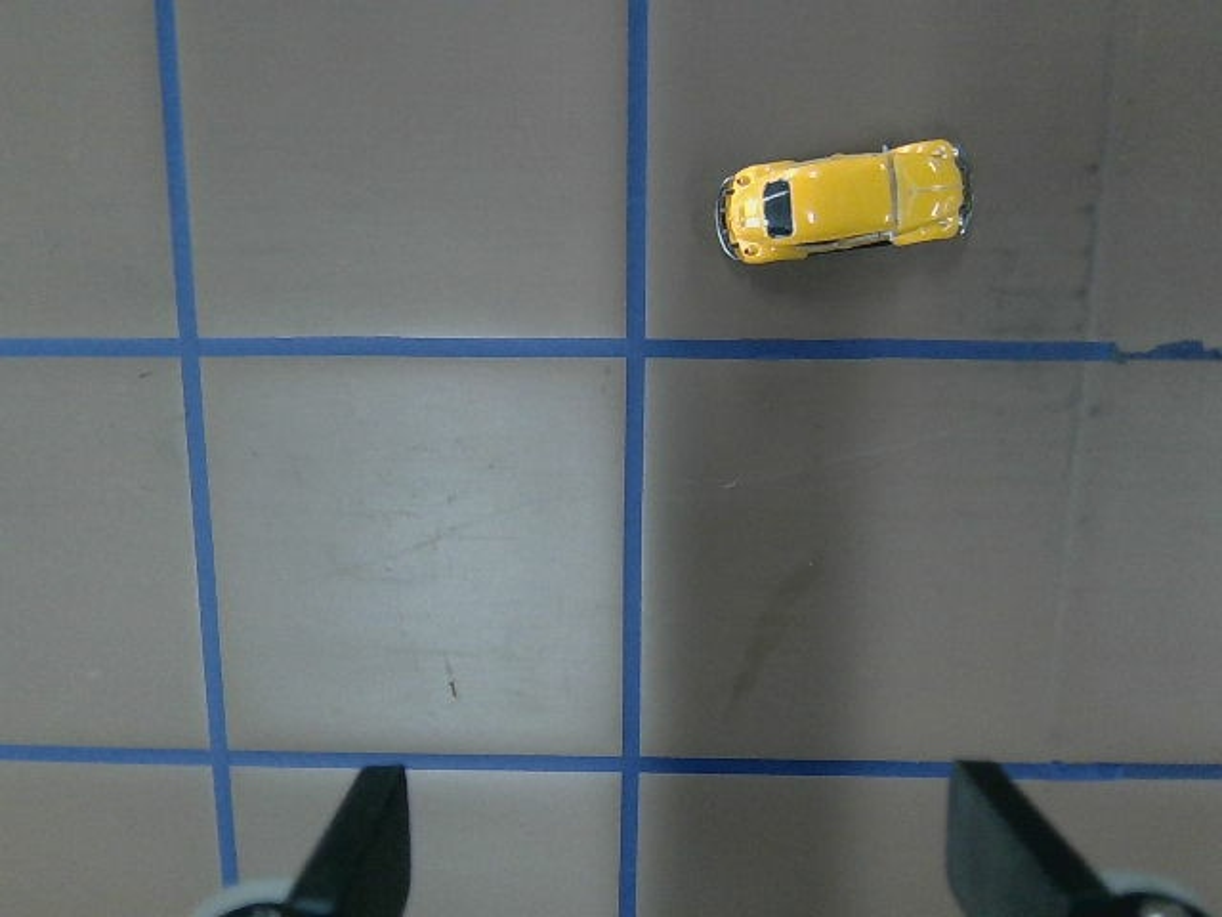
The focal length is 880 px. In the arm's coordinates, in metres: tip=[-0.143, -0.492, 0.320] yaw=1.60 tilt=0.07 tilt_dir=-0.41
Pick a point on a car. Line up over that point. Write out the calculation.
Car: pixel (905, 195)
Spot straight below the gripper: (655, 469)
Error right in the image ~ 0.117 m
Error up in the image ~ 0.138 m
Image right, in the arm's axes = (cos(yaw), sin(yaw)) = (cos(1.60), sin(1.60)) = (-0.029, 1.000)
Image up, in the arm's axes = (-sin(yaw), cos(yaw)) = (-1.000, -0.029)
Move = error right * image right + error up * image up = 0.117 * (-0.029, 1.000) + 0.138 * (-1.000, -0.029) = (-0.141, 0.113) m
New position = tip + move = (-0.143, -0.492) + (-0.141, 0.113) = (-0.284, -0.379) m
Length of the move = sqrt((-0.141)**2 + 0.113**2) = 0.181 m
Lined up to begin with (within 0.02 m)? 0.181 >= 0.02, so no
